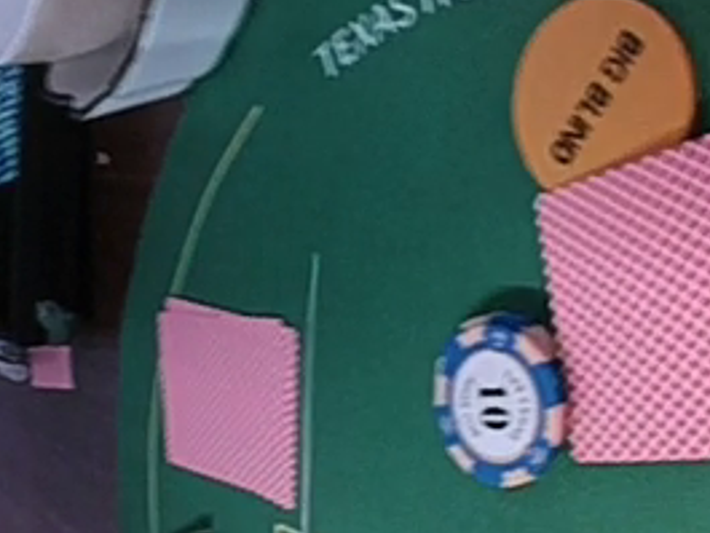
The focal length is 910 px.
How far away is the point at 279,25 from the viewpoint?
293 millimetres

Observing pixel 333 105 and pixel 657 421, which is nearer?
pixel 657 421

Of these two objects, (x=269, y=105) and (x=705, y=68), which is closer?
(x=705, y=68)

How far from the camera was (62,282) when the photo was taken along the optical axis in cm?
41.2

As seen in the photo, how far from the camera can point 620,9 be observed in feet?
0.623

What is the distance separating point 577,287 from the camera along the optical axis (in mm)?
202

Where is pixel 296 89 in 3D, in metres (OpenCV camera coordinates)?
(-0.019, -0.057, 0.288)

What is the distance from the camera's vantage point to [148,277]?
1.231 ft

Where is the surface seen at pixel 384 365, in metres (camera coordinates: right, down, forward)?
(0.009, 0.029, 0.262)

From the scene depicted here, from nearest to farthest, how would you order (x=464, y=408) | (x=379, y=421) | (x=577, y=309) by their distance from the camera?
1. (x=577, y=309)
2. (x=464, y=408)
3. (x=379, y=421)

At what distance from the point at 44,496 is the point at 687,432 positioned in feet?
1.382

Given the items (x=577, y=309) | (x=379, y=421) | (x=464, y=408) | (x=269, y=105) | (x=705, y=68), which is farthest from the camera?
(x=269, y=105)

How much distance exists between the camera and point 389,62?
0.254 metres

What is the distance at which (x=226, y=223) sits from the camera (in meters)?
0.324

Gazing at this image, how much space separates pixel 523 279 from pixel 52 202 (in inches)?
10.33

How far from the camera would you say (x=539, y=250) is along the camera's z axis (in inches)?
8.52

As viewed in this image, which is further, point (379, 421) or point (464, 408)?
point (379, 421)

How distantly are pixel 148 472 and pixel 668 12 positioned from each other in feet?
0.967

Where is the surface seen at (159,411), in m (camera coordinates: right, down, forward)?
(-0.081, 0.061, 0.372)

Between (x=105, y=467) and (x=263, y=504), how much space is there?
143mm

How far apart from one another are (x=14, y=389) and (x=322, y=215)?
1.097ft

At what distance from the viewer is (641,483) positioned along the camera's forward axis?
19.6 cm
